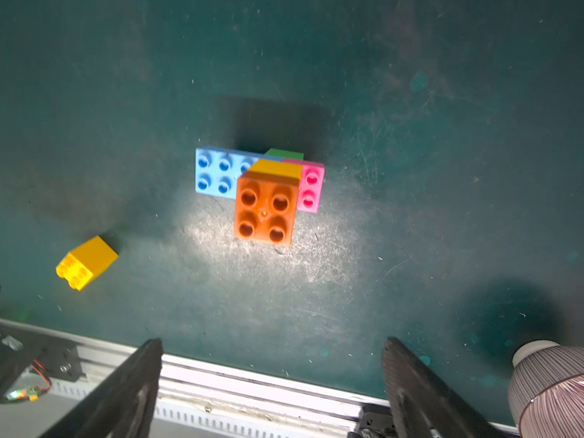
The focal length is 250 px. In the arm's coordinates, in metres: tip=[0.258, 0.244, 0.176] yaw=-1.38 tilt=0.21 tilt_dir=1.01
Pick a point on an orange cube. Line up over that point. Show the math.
Orange cube: at (265, 212)
Where the gripper would land: (291, 215)
Offset right in the picture ≈ -0.008 m
Offset up in the picture ≈ 0.039 m
Picture right, in the arm's axes = (cos(yaw), sin(yaw)) = (cos(-1.38), sin(-1.38)) = (0.190, -0.982)
Picture up, in the arm's axes = (-sin(yaw), cos(yaw)) = (0.982, 0.190)
Move = offset right × picture right + offset up × picture up = -0.008 × (0.190, -0.982) + 0.039 × (0.982, 0.190) = (0.037, 0.015) m
New position = tip + move = (0.258, 0.244) + (0.037, 0.015) = (0.295, 0.259) m
Distance to move = √(0.037² + 0.015²) = 0.040 m
Lined up to begin with (within 0.02 m)? 0.040 ≥ 0.02, so no
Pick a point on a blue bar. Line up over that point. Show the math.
Blue bar: at (216, 172)
Where the gripper would land: (291, 215)
Offset right in the picture ≈ -0.056 m
Offset up in the picture ≈ 0.048 m
Picture right, in the arm's axes = (cos(yaw), sin(yaw)) = (cos(-1.38), sin(-1.38)) = (0.190, -0.982)
Picture up, in the arm's axes = (-sin(yaw), cos(yaw)) = (0.982, 0.190)
Move = offset right × picture right + offset up × picture up = -0.056 × (0.190, -0.982) + 0.048 × (0.982, 0.190) = (0.036, 0.064) m
New position = tip + move = (0.258, 0.244) + (0.036, 0.064) = (0.294, 0.308) m
Distance to move = √(0.036² + 0.064²) = 0.073 m
Lined up to begin with (within 0.02 m)? 0.073 ≥ 0.02, so no
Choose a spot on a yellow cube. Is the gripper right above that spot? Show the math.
Yellow cube: at (276, 166)
Where the gripper would land: (291, 215)
Offset right in the picture ≈ -0.006 m
Offset up in the picture ≈ 0.057 m
Picture right, in the arm's axes = (cos(yaw), sin(yaw)) = (cos(-1.38), sin(-1.38)) = (0.190, -0.982)
Picture up, in the arm's axes = (-sin(yaw), cos(yaw)) = (0.982, 0.190)
Move = offset right × picture right + offset up × picture up = -0.006 × (0.190, -0.982) + 0.057 × (0.982, 0.190) = (0.055, 0.017) m
New position = tip + move = (0.258, 0.244) + (0.055, 0.017) = (0.313, 0.261) m
Distance to move = √(0.055² + 0.017²) = 0.058 m
Lined up (within 0.02 m)? 0.058 ≥ 0.02, so no
